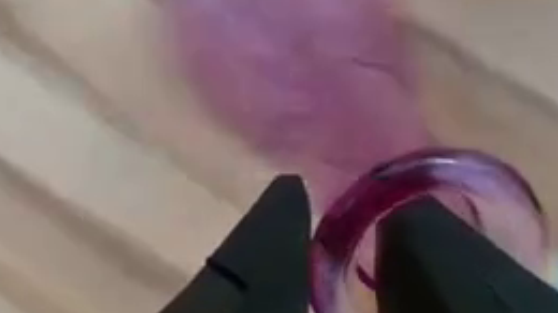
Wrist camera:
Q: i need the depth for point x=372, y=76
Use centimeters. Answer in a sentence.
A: Measured from the camera, point x=372, y=76 is 23.8 centimetres away.
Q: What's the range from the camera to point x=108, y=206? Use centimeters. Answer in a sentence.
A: The camera sees point x=108, y=206 at a depth of 27.5 centimetres.
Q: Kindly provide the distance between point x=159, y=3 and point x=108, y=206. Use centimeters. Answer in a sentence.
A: Point x=159, y=3 and point x=108, y=206 sit about 8.5 centimetres from each other.
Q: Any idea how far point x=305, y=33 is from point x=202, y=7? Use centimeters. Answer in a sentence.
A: The direct distance between point x=305, y=33 and point x=202, y=7 works out to 3.7 centimetres.
